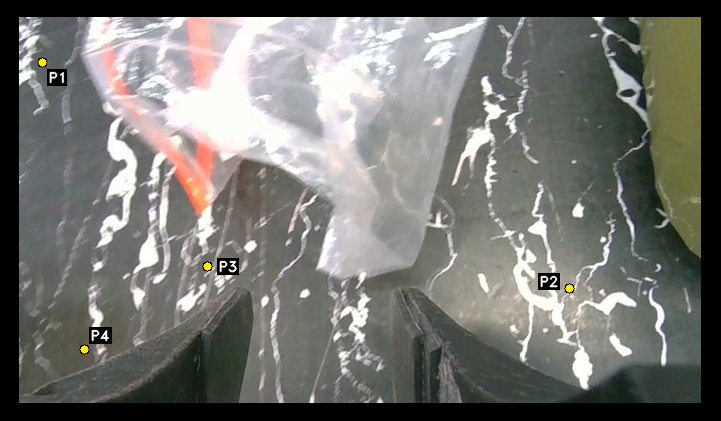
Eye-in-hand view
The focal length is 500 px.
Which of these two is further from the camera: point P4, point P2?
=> That's point P4.
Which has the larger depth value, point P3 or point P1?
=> I think point P1.
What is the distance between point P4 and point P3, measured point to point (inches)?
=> approx 4.4 in
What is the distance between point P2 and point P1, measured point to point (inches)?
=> approx 17.3 in
